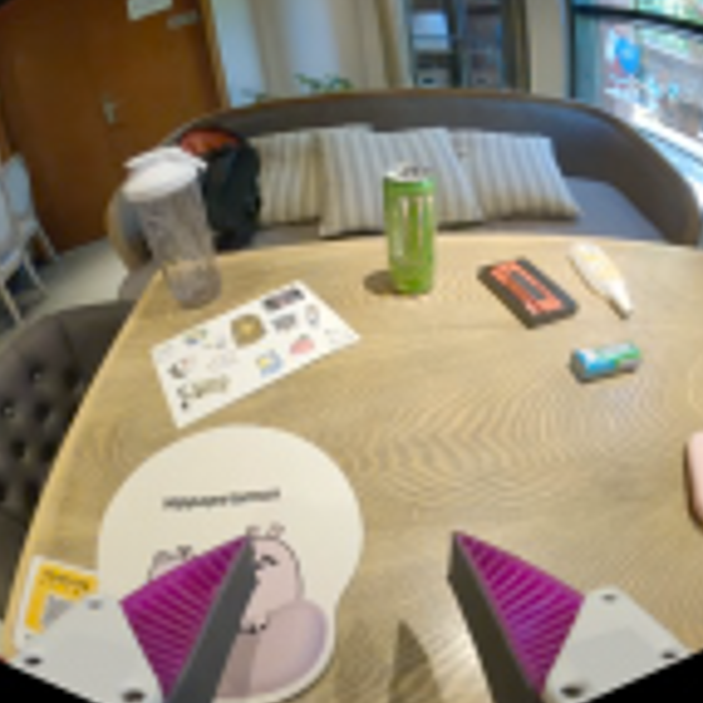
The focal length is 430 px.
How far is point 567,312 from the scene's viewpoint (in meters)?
0.46

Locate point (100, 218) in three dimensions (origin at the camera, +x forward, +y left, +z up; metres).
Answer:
(2.882, 1.973, 1.087)

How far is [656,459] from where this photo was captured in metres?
0.31

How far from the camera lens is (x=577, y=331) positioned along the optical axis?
446mm

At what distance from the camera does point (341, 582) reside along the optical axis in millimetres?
273

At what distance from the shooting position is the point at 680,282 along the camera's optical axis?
50.9 cm

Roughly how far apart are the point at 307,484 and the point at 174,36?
3.13 m

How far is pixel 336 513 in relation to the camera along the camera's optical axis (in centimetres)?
31.5

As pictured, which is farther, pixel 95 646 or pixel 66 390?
pixel 66 390

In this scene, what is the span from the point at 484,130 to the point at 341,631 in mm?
1538

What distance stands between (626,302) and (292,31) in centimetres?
265.9

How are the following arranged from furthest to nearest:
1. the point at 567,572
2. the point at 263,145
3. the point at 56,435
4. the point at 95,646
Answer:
the point at 263,145
the point at 56,435
the point at 567,572
the point at 95,646

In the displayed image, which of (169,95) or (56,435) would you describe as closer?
(56,435)

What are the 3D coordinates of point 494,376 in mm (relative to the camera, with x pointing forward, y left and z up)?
(409, -141, -23)

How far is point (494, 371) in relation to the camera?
16.32 inches

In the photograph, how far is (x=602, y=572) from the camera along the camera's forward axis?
0.25m

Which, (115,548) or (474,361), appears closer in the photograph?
(115,548)

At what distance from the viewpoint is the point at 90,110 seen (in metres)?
2.34

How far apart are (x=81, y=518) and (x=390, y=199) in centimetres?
45.7

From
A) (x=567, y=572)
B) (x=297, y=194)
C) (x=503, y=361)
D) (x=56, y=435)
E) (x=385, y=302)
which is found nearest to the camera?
(x=567, y=572)

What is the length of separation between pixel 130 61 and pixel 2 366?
2.76 meters

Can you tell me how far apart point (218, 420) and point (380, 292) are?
0.26 meters

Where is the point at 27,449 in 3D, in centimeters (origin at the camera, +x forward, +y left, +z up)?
(60.0, 58.9, -16.9)
